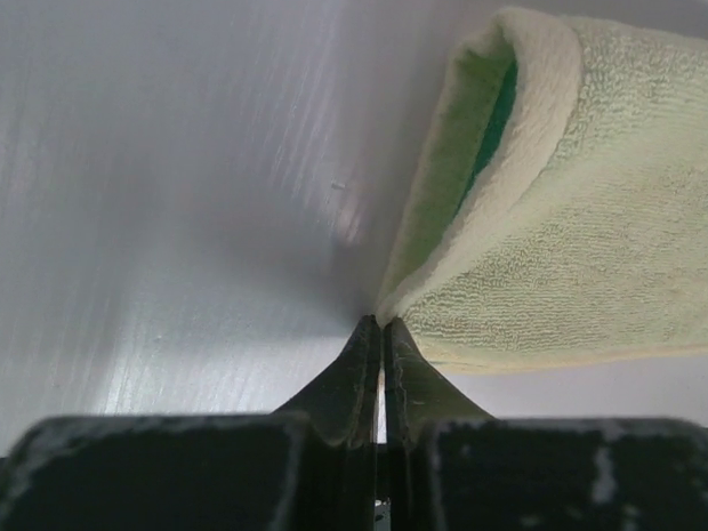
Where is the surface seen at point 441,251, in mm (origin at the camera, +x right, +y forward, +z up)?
(25, 137, 4)

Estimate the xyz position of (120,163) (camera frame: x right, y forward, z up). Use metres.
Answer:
(-0.048, 0.104, 0.021)

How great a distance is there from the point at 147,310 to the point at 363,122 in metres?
0.07

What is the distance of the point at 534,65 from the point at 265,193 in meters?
0.07

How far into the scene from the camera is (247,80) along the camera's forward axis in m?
0.10

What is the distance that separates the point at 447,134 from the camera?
0.405ft

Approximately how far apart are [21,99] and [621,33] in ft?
0.44

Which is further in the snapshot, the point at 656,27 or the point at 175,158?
the point at 656,27

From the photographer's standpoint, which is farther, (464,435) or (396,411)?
(396,411)

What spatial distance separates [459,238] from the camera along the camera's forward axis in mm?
133

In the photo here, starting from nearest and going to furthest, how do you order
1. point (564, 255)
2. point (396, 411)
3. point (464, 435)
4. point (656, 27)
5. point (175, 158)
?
1. point (464, 435)
2. point (396, 411)
3. point (175, 158)
4. point (656, 27)
5. point (564, 255)

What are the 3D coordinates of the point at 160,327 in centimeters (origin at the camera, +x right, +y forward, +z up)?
(-4.9, 12.7, -1.6)

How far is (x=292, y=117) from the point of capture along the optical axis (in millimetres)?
110

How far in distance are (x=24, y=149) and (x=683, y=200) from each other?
0.621 ft

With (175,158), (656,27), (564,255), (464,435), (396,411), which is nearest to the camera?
(464,435)

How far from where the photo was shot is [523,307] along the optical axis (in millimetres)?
169

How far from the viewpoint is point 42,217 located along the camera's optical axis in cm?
10.4

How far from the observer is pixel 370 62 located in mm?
109

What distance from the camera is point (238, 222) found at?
119 millimetres

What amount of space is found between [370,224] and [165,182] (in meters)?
0.05

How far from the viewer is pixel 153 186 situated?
0.355 feet

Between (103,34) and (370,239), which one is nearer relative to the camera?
(103,34)

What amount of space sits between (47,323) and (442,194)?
101 mm
